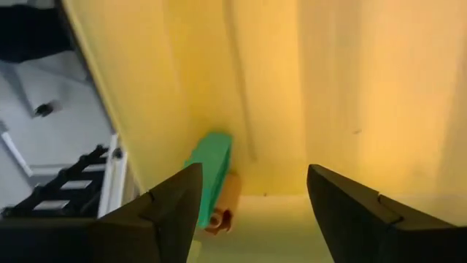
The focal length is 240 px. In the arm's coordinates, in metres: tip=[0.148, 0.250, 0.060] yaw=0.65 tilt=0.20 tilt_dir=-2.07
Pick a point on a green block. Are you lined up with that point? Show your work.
Green block: pixel (211, 175)
Where the gripper would land: (266, 116)
Offset right in the picture ≈ -0.030 m
Offset up in the picture ≈ -0.025 m
Picture right, in the arm's axes = (cos(yaw), sin(yaw)) = (cos(0.65), sin(0.65)) = (0.796, 0.605)
Picture up, in the arm's axes = (-sin(yaw), cos(yaw)) = (-0.605, 0.796)
Move = offset right × picture right + offset up × picture up = -0.030 × (0.796, 0.605) + (-0.025) × (-0.605, 0.796) = (-0.009, -0.038) m
New position = tip + move = (0.148, 0.250) + (-0.009, -0.038) = (0.139, 0.212) m
Distance to move = √((-0.009)² + (-0.038)²) = 0.039 m
Lined up (within 0.02 m)? 0.039 ≥ 0.02, so no
